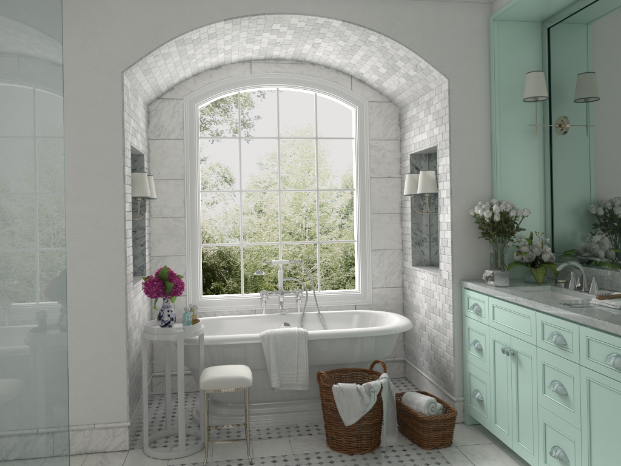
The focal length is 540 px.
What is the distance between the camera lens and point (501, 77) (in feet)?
14.1

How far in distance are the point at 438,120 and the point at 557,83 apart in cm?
93

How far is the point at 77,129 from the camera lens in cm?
386

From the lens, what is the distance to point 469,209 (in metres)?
4.31

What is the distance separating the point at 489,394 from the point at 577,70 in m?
2.44

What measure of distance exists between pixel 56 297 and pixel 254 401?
2.25m

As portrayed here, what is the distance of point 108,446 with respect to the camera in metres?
3.88

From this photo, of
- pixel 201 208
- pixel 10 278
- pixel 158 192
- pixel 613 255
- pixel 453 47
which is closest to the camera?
pixel 10 278

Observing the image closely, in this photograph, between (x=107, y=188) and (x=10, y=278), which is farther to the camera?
(x=107, y=188)

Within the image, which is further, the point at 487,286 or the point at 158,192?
the point at 158,192

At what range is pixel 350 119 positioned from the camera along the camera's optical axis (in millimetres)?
10633

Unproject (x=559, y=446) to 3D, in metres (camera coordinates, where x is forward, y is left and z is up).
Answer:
(3.06, -1.42, -1.34)

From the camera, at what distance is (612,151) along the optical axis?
142 inches

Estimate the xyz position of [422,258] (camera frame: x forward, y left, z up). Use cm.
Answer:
(522, -109, -47)

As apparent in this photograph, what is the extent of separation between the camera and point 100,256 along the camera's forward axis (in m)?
3.88

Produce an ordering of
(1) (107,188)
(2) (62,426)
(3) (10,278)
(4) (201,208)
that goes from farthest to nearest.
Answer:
(4) (201,208) → (1) (107,188) → (2) (62,426) → (3) (10,278)

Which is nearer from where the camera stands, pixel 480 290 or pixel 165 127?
pixel 480 290

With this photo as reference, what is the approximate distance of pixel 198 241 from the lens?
5164mm

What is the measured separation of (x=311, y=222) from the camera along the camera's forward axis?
34.5ft

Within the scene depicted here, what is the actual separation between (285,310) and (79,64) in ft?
8.62

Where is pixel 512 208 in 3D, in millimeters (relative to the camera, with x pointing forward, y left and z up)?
(4033, -1518, 15)

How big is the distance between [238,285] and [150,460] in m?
6.55

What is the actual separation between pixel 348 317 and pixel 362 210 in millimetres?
1083
